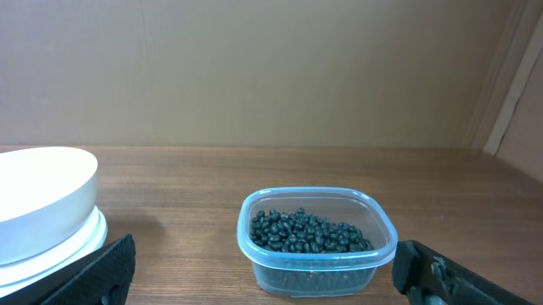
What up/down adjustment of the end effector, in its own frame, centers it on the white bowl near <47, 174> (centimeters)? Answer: Down: 10.6 centimeters
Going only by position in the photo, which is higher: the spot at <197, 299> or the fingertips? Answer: The fingertips
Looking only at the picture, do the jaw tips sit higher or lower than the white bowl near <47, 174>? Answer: Lower
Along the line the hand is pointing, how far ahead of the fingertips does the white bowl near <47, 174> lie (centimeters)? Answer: ~24.4 centimeters
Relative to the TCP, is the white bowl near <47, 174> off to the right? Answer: No
